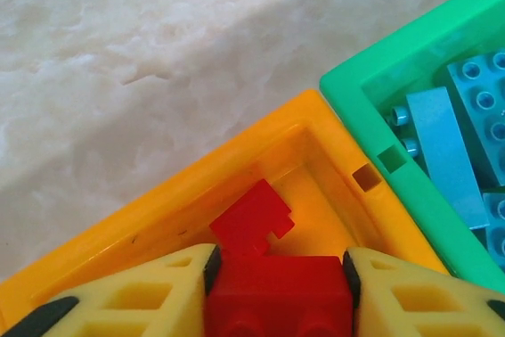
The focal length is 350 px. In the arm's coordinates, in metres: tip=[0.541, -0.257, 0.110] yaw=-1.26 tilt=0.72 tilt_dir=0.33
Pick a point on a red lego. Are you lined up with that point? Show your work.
Red lego: at (278, 303)
Where the gripper would land, going straight down: (282, 263)
Offset right in the image ≈ -0.001 m
Offset up in the image ≈ -0.006 m
Image right, in the arm's axes = (cos(yaw), sin(yaw)) = (cos(-1.26), sin(-1.26)) = (0.306, -0.952)
Image up, in the arm's axes = (-sin(yaw), cos(yaw)) = (0.952, 0.306)
Move = offset right * image right + offset up * image up = -0.001 * (0.306, -0.952) + (-0.006) * (0.952, 0.306) = (-0.006, -0.001) m
Goal = tip + move = (0.541, -0.257) + (-0.006, -0.001) = (0.535, -0.258) m
Length of the move = sqrt((-0.006)^2 + (-0.001)^2) = 0.006 m
Lined up (within 0.02 m)? 0.006 < 0.02, so yes
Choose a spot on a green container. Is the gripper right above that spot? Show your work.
Green container: at (419, 36)
Where the gripper would land, going straight down: (282, 263)
Offset right in the image ≈ 0.045 m
Offset up in the image ≈ 0.073 m
Image right, in the arm's axes = (cos(yaw), sin(yaw)) = (cos(-1.26), sin(-1.26)) = (0.306, -0.952)
Image up, in the arm's axes = (-sin(yaw), cos(yaw)) = (0.952, 0.306)
Move = offset right * image right + offset up * image up = 0.045 * (0.306, -0.952) + 0.073 * (0.952, 0.306) = (0.083, -0.021) m
Goal = tip + move = (0.541, -0.257) + (0.083, -0.021) = (0.624, -0.278) m
Length of the move = sqrt(0.083^2 + (-0.021)^2) = 0.086 m
Lined up (within 0.02 m)? 0.086 >= 0.02, so no
